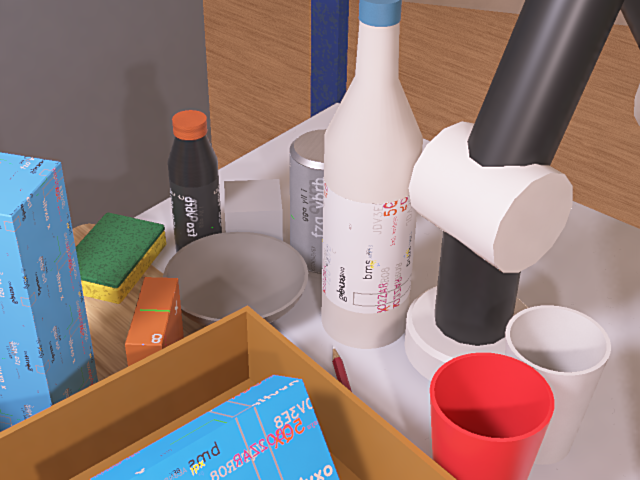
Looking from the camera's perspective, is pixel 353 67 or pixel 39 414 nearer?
pixel 39 414

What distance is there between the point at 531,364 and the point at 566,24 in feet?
0.763

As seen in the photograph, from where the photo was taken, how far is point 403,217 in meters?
0.770

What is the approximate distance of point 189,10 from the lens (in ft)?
4.181

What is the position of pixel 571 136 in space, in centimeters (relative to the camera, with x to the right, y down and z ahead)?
(71.1, -29.3, 278.6)

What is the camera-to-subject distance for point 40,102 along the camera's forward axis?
1.148m

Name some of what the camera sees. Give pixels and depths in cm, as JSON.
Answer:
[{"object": "bowl", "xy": [237, 276], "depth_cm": 91.0}, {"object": "cup", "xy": [560, 351], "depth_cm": 74.3}]

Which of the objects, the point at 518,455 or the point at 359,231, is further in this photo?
the point at 359,231

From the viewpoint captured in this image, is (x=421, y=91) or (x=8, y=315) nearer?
(x=8, y=315)

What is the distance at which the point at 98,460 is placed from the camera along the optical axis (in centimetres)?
73.0

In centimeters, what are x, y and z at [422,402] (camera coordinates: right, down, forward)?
(8.2, 13.0, 79.1)

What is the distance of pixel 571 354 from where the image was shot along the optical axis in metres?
0.739

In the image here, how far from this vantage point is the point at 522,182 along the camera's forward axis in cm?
69.1

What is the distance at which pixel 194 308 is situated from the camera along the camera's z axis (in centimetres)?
86.8

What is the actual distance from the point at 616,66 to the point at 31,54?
95.30 inches

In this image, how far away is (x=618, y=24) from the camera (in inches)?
133.84

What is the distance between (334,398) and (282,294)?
0.195m

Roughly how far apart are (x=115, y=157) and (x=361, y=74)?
633 millimetres
